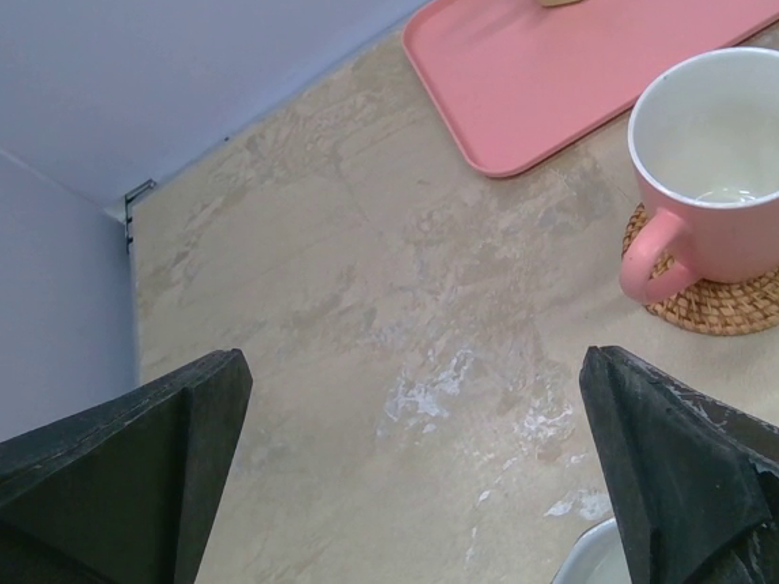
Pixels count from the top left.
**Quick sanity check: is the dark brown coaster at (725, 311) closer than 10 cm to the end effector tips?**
Nope.

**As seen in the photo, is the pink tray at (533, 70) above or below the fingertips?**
Above.

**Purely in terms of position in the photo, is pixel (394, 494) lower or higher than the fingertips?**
Lower.

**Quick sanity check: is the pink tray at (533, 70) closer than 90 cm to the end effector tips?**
Yep.

